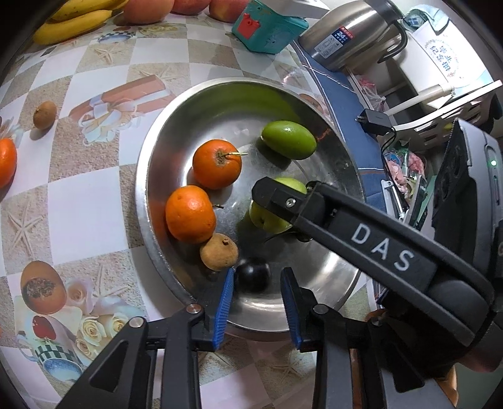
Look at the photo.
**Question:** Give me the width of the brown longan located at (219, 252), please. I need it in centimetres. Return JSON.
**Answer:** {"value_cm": 2.3}

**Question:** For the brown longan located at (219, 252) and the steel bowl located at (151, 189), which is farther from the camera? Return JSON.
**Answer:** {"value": "brown longan"}

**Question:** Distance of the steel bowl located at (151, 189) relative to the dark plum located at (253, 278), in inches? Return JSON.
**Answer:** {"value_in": 3.3}

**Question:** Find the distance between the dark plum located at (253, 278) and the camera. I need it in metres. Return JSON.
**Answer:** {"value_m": 0.120}

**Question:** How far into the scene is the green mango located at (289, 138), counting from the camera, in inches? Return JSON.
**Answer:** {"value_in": 6.4}

